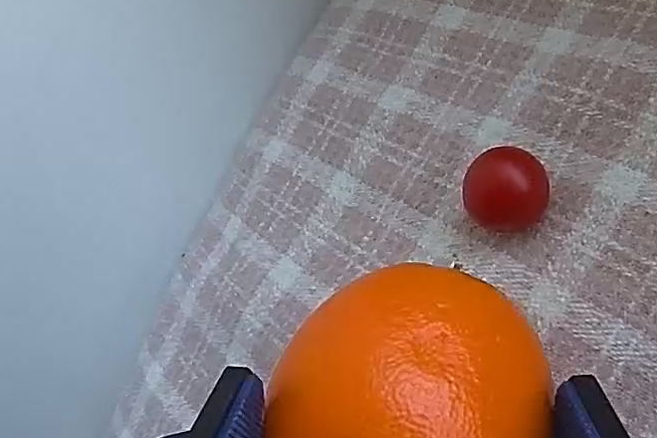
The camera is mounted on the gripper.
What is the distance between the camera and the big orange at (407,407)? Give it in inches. Depth: 4.3 in.
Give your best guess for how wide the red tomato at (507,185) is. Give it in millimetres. Roughly 25 mm.
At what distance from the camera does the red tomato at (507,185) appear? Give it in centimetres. The camera is 17.1 cm from the red tomato at (507,185).
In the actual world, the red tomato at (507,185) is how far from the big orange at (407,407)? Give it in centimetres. Looks like 8.1 cm.
